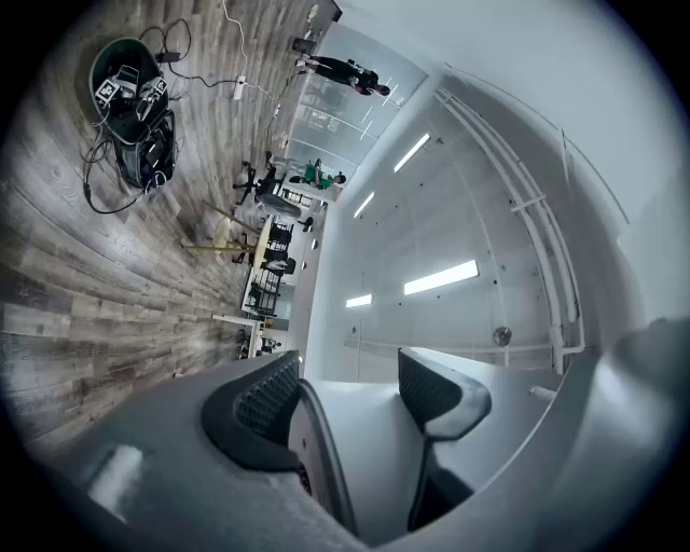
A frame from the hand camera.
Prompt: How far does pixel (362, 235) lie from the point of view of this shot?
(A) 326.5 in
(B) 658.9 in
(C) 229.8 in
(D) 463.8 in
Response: (C) 229.8 in

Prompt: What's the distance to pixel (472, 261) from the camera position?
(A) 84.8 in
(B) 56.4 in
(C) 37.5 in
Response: (B) 56.4 in

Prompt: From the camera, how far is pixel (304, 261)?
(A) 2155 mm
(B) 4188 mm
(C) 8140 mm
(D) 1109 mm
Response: (C) 8140 mm

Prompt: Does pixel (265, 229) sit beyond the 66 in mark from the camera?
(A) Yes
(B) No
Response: (B) No

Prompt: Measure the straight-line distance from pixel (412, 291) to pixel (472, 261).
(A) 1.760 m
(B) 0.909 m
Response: (B) 0.909 m

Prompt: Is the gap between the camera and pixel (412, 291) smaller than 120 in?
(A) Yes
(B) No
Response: (A) Yes

